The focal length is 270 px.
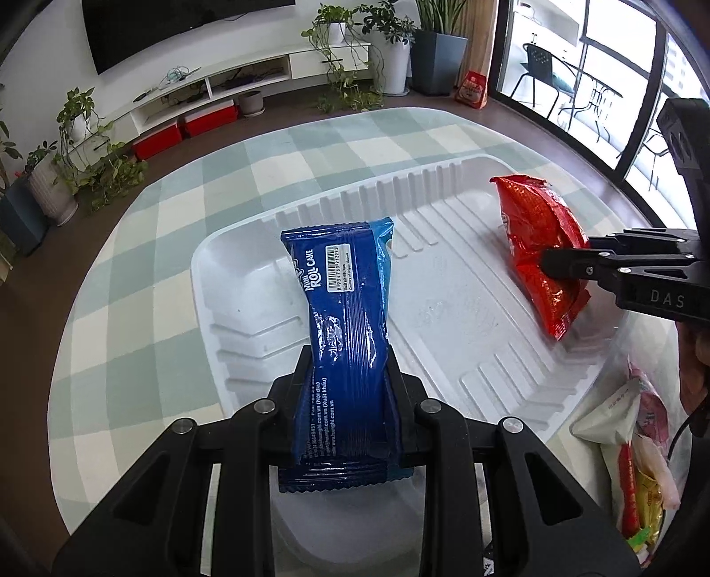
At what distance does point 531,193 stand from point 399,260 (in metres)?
0.11

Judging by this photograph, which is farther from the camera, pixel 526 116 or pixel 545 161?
pixel 526 116

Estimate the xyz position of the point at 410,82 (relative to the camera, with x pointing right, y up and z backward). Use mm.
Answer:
(493, 1566, -1662)

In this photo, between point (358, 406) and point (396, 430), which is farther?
point (358, 406)

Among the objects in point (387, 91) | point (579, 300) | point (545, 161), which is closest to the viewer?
point (579, 300)

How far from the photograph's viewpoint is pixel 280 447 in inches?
2.44

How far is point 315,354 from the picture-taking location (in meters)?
0.11

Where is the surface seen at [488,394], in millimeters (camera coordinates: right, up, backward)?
(80, -62, -132)

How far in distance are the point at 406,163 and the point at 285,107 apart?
5.432 feet

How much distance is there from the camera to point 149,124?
112.8 centimetres

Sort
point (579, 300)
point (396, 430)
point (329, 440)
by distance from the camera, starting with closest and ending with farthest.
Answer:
point (396, 430), point (329, 440), point (579, 300)

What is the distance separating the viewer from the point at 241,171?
24.9cm

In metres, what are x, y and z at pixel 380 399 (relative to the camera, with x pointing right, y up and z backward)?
(0.013, -0.044, -0.100)

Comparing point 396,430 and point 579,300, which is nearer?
point 396,430

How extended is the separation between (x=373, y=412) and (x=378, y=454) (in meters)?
0.02

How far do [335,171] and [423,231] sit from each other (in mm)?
107

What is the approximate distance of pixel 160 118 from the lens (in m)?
1.16

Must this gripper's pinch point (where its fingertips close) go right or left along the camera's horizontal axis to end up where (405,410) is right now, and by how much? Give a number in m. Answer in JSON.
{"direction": "right", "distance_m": 0.018}

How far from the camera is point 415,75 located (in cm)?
157.2

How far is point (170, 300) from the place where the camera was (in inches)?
6.73

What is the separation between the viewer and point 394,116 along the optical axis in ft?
1.00

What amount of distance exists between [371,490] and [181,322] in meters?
0.15

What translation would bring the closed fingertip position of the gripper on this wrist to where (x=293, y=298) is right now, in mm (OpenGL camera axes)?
(-33, 27, -38)

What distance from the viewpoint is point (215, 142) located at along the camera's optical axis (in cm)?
127.5

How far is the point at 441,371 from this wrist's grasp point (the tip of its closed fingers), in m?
0.06

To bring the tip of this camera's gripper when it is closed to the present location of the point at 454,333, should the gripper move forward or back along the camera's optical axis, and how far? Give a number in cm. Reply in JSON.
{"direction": "forward", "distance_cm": 2.3}

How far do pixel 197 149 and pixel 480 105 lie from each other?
1917mm
